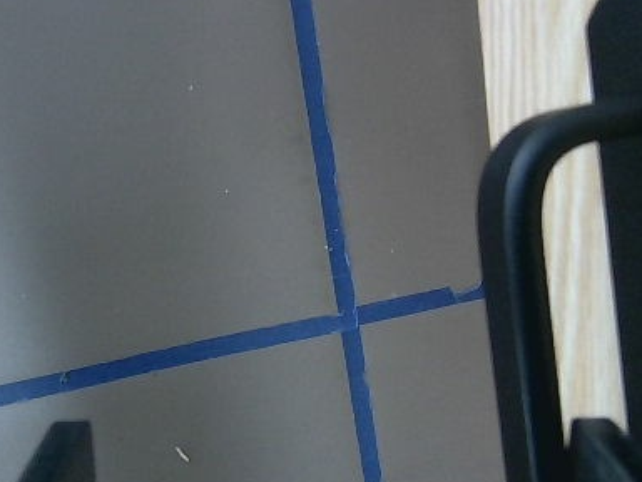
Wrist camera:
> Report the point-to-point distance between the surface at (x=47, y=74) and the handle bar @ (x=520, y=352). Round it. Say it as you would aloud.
twenty-seven centimetres
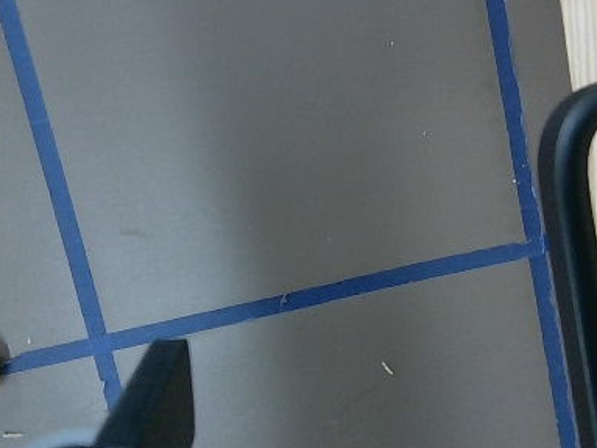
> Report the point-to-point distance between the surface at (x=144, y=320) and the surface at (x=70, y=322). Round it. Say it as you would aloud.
four centimetres
